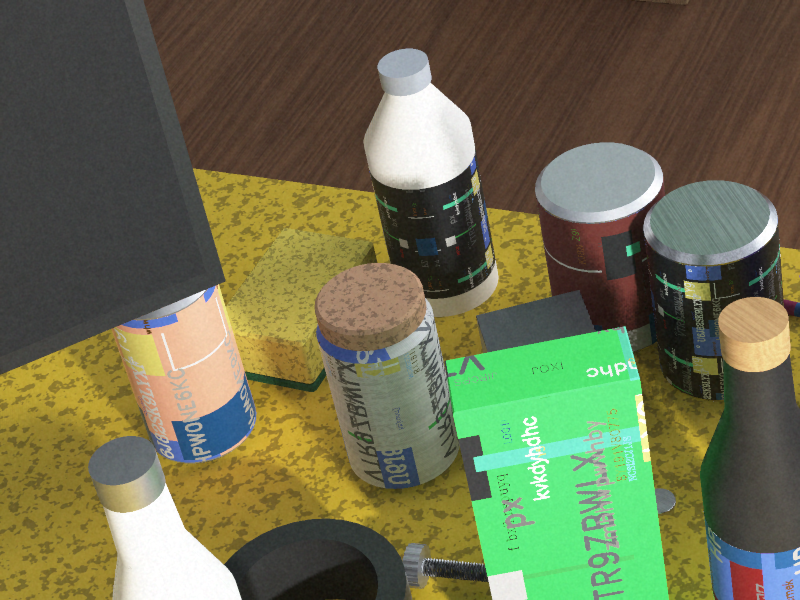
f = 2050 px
[request] Tell me the distance from the viewpoint to the can at pixel x=188, y=378. Report lengths in millimetres. A rough figure will do. Write numbers in words.
[reply] One thousand one hundred seventy-two millimetres.
[request] Tell me the distance from the viewpoint to the bottle at pixel x=430, y=187. Report lengths in millimetres. A rough figure will do. Write numbers in words.
[reply] One thousand two hundred nineteen millimetres.
[request] Tell me the distance from the viewpoint to the bolt at pixel x=431, y=567. Report lengths in millimetres. A rough figure will do. Write numbers in words.
[reply] One thousand one hundred three millimetres.
[request] Tell me the distance from the viewpoint to pixel x=632, y=571. Report lengths in millimetres. A rough figure will do. Write numbers in words.
[reply] One thousand twenty-one millimetres.
